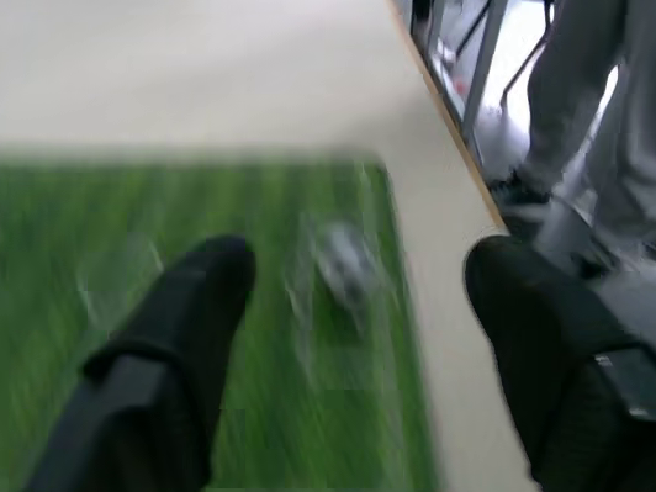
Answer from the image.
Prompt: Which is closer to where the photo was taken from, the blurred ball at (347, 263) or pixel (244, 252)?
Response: Pixel (244, 252)

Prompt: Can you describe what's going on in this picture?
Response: A gripper with two black fingers is held over a pale tabletop partly covered by a green, grass-like mat with white lines. A small, blurry grey and white object is on the mat between the fingers. Beyond the table's edge, someone in grey trousers can be seen on the right.

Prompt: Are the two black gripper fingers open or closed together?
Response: They are open, with a wide gap between them.

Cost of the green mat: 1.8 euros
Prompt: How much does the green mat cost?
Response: 1.8 euros

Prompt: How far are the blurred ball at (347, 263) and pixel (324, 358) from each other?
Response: 1.9 inches

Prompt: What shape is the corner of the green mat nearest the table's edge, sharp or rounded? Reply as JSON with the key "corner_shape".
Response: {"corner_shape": "rounded"}

